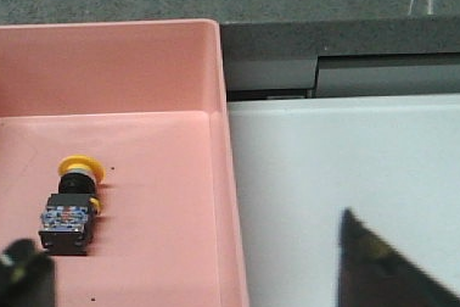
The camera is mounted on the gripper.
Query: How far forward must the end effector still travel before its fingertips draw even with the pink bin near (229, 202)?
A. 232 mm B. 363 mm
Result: A
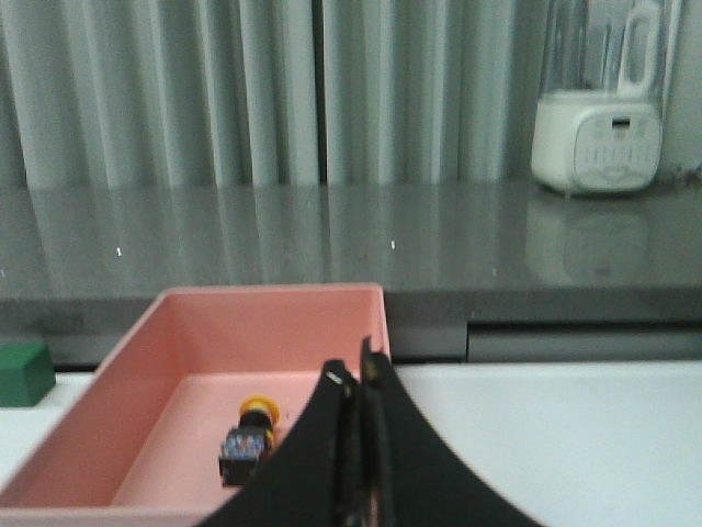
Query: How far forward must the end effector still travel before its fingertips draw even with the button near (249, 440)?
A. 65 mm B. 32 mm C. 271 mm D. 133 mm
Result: C
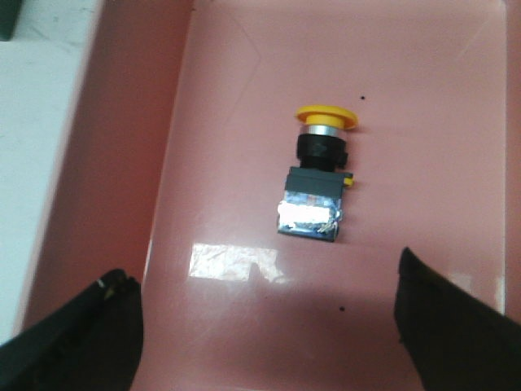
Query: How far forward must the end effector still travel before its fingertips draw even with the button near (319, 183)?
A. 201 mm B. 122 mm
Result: B
